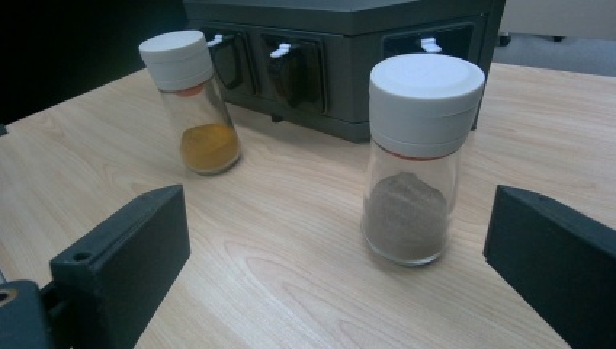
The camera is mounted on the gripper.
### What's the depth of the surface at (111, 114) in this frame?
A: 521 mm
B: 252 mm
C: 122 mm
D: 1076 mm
A

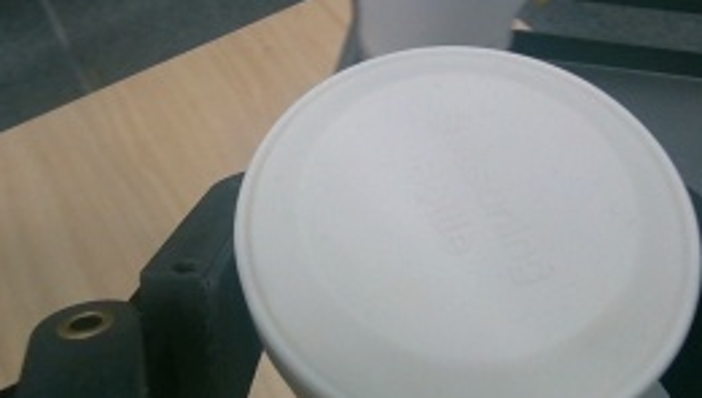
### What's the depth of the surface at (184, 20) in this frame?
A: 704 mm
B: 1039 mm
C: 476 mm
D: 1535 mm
D

